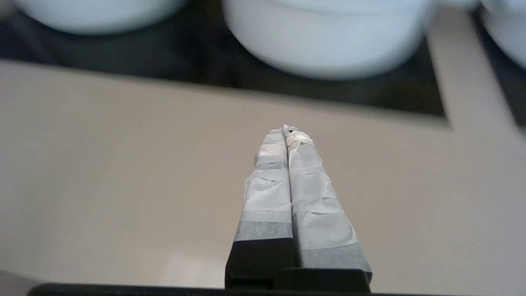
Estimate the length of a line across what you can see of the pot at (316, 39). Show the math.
True size ≈ 30.1 cm
Edges: (238, 39), (421, 39)
Size in pixels = 421 − 238 = 183 px
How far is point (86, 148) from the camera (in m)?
0.332
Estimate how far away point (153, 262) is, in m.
0.253
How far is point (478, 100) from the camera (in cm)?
35.2
